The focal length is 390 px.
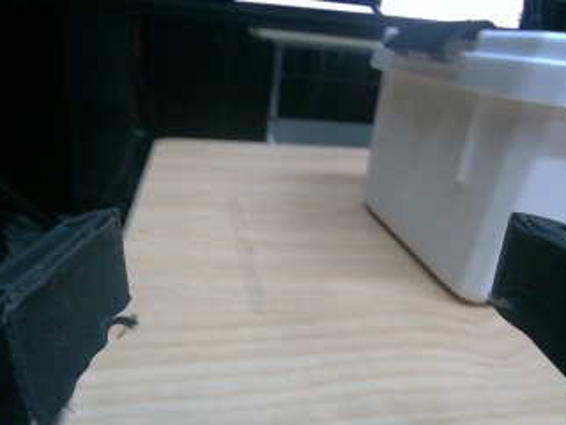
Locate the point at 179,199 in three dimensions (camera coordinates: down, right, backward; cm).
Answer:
(-1.1, -8.8, -32.6)

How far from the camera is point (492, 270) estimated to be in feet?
0.71

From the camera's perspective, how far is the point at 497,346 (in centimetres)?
20.4

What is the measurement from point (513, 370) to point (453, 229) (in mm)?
79

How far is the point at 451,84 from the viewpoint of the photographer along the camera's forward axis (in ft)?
0.71

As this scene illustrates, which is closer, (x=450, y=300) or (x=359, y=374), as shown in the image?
(x=359, y=374)

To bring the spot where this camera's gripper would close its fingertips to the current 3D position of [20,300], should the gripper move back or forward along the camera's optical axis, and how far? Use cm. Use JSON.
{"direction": "back", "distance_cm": 5.8}

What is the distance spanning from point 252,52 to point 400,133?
1.10 meters

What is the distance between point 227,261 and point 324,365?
0.320ft

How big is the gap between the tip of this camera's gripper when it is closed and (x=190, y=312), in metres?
0.11

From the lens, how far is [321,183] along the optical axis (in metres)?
0.40

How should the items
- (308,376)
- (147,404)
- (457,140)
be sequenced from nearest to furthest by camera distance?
(147,404), (308,376), (457,140)

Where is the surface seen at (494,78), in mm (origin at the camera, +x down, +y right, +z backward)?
(-64, 101, -185)

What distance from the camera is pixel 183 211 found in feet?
0.99

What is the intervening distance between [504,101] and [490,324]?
0.12 m

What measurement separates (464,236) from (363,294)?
6.7 cm

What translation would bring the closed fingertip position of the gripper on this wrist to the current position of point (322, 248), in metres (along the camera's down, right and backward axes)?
(0.018, 0.021, -0.163)

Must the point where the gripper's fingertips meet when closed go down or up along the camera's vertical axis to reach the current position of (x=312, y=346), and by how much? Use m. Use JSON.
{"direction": "down", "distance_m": 0.057}

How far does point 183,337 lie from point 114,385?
3.7 centimetres

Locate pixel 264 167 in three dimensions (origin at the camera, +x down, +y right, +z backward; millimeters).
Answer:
(-50, -21, -426)

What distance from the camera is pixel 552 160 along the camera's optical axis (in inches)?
7.35

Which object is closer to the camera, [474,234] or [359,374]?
[359,374]

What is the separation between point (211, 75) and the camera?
1.27 meters

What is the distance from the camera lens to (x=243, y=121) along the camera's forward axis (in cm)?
139.1

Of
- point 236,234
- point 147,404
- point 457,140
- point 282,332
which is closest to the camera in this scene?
point 147,404

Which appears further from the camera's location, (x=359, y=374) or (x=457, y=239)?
(x=457, y=239)

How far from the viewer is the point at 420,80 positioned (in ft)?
0.84
